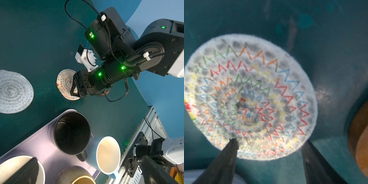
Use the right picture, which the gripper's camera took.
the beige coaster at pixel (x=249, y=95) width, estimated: 10.3 cm
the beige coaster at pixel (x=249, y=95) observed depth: 7.5 cm
